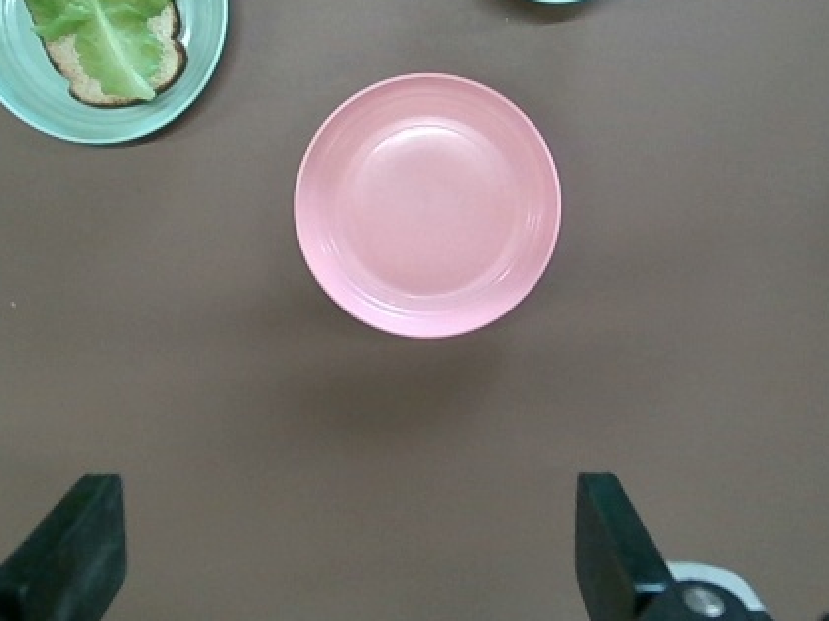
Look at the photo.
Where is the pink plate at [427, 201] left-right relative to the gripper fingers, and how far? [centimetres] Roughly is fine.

right by 3

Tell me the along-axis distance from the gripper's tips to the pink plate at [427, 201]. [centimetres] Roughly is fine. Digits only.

43

